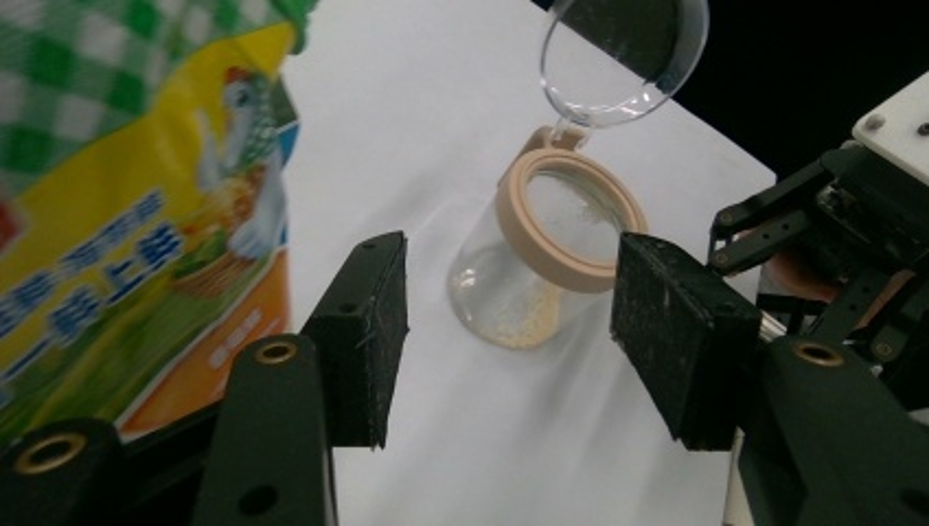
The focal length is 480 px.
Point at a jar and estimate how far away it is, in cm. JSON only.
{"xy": [533, 268], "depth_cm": 22.1}
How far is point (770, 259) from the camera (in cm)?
24.9
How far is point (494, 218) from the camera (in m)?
0.245
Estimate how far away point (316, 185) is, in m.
0.299
